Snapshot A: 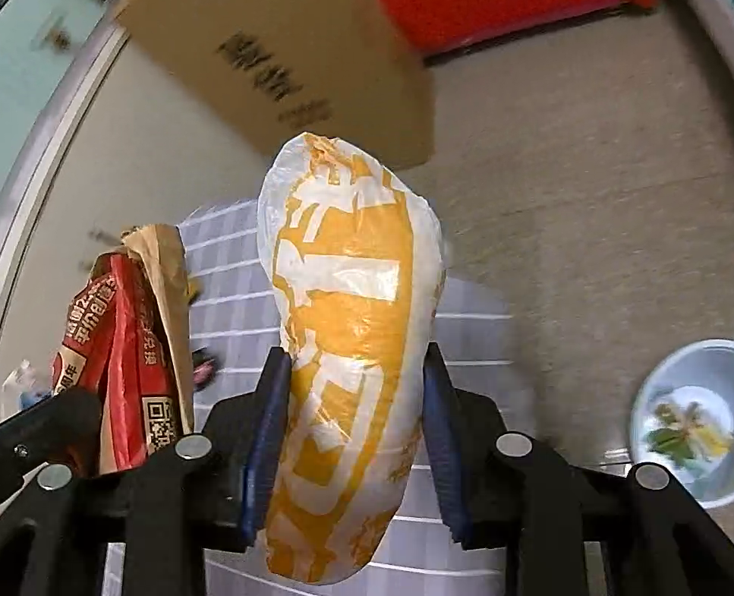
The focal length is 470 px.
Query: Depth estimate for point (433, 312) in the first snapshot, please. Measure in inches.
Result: about 4.3 inches
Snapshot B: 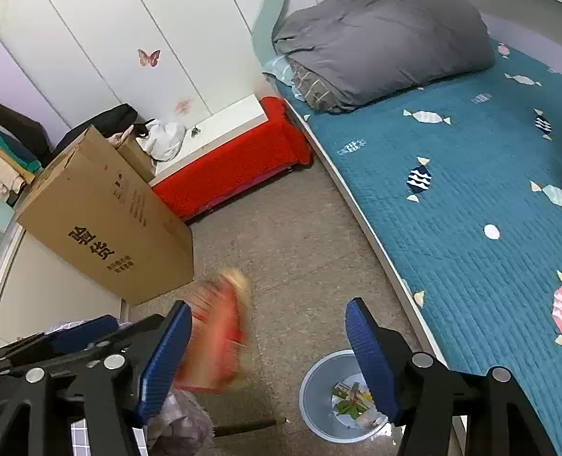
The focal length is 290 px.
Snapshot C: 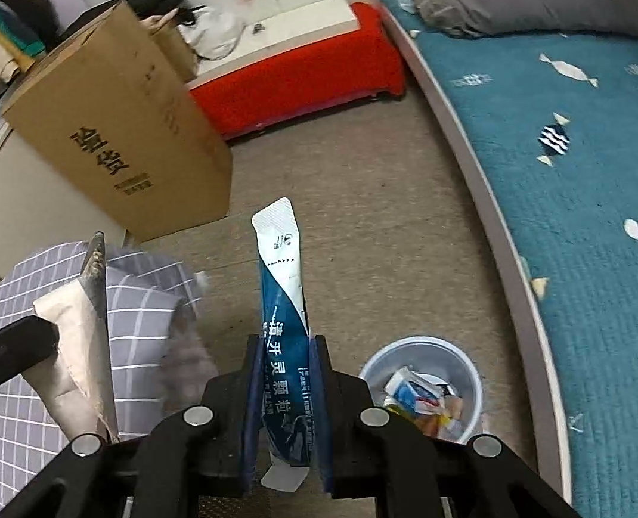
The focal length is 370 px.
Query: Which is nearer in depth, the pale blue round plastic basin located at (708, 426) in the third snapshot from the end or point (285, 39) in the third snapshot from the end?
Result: the pale blue round plastic basin located at (708, 426) in the third snapshot from the end
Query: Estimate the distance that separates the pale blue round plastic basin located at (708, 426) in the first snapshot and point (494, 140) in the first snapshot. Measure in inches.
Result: about 35.0 inches
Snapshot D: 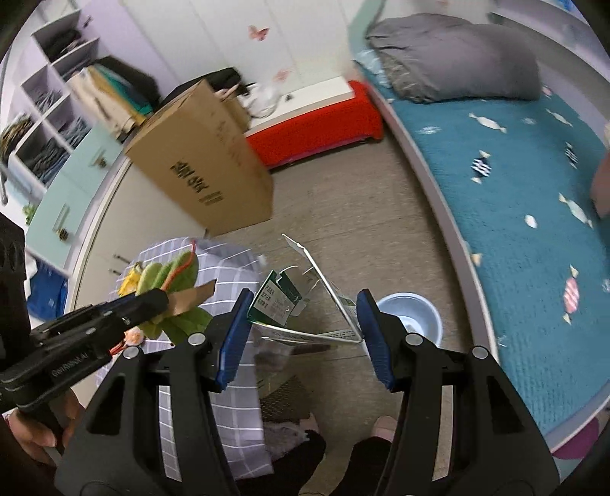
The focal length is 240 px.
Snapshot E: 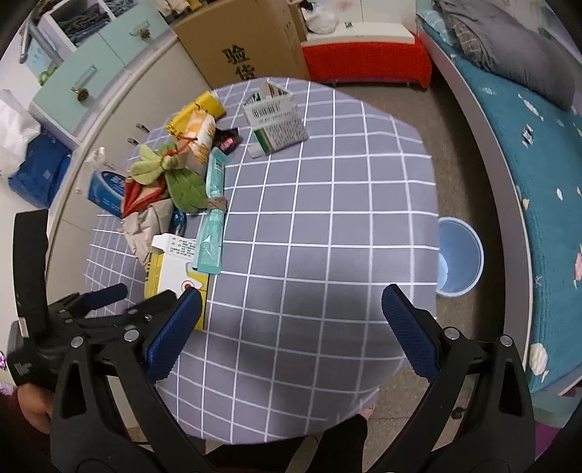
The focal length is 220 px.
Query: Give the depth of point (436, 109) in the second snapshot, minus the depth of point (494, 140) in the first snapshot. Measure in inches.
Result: -13.5 inches
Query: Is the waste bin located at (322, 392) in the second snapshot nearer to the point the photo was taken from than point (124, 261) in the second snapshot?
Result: yes
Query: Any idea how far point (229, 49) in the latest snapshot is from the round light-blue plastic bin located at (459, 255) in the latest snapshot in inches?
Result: about 49.2 inches
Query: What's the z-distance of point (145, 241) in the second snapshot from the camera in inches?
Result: about 45.6 inches
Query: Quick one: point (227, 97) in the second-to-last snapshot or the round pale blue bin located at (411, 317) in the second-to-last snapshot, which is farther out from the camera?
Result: point (227, 97) in the second-to-last snapshot
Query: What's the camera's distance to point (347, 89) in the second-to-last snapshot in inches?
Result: about 45.1 inches
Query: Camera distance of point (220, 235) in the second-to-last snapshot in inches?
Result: about 57.9 inches
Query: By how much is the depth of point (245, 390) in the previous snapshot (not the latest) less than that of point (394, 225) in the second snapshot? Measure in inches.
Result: 15.6 inches
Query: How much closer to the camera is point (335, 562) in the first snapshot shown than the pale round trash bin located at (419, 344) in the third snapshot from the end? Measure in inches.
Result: 22.6 inches
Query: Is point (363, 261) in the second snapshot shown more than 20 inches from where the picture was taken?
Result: yes
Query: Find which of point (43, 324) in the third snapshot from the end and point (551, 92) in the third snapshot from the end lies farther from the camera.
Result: point (551, 92) in the third snapshot from the end
